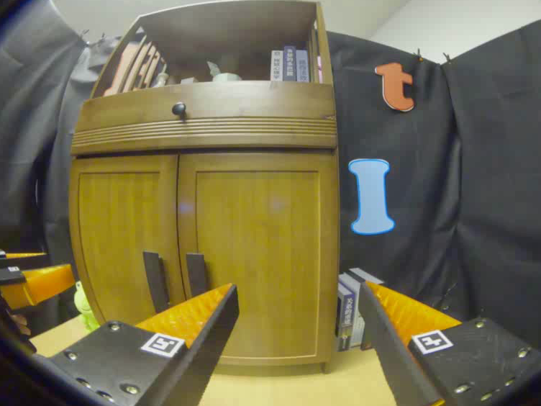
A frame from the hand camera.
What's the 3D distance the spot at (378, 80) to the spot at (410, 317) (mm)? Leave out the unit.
1181

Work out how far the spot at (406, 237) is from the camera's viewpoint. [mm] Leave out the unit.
849

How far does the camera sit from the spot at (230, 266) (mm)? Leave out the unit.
399

